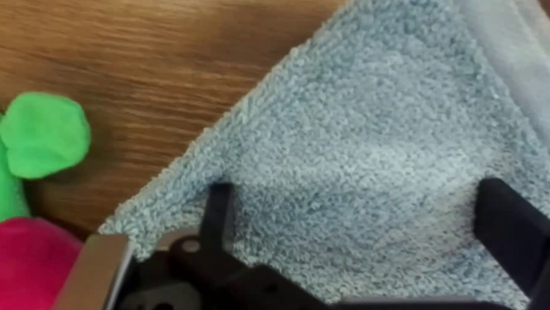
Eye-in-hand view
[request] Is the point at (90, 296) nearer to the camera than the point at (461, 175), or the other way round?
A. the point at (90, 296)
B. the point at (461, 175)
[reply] A.
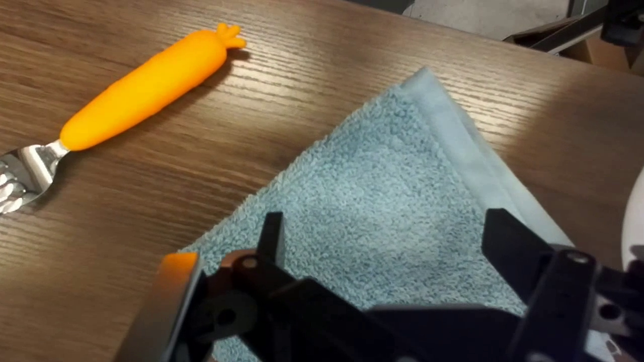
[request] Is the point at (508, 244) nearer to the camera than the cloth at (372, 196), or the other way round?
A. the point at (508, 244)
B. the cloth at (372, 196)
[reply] A.
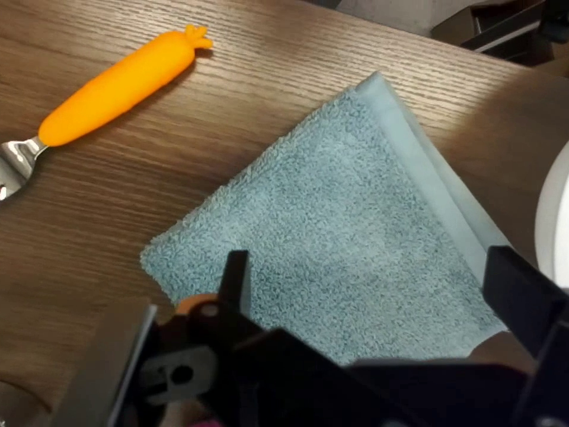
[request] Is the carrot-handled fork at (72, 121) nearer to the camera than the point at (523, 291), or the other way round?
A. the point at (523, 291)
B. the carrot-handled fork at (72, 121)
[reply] A.
